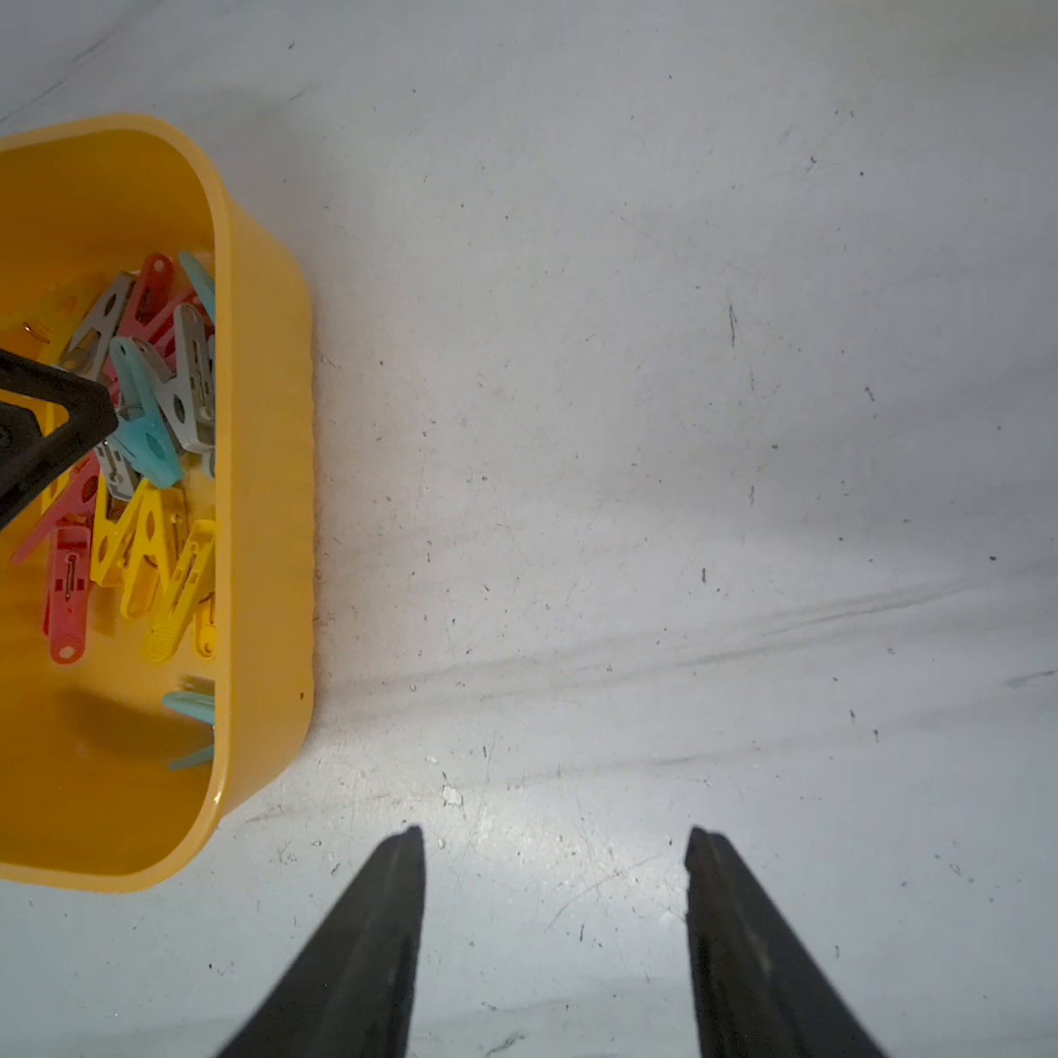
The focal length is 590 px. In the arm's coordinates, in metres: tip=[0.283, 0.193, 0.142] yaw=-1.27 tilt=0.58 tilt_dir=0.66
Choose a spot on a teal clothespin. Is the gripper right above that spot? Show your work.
Teal clothespin: pixel (144, 435)
Spot straight below the gripper: (638, 702)
Gap right in the image ~ -0.201 m
Gap up in the image ~ 0.097 m
Image right, in the arm's axes = (cos(yaw), sin(yaw)) = (cos(-1.27), sin(-1.27)) = (0.296, -0.955)
Image up, in the arm's axes = (-sin(yaw), cos(yaw)) = (0.955, 0.296)
Move = gap right * image right + gap up * image up = -0.201 * (0.296, -0.955) + 0.097 * (0.955, 0.296) = (0.033, 0.221) m
Goal = tip + move = (0.283, 0.193) + (0.033, 0.221) = (0.316, 0.414) m
Length of the move = sqrt(0.033**2 + 0.221**2) = 0.223 m
Lined up (within 0.02 m)? 0.223 >= 0.02, so no
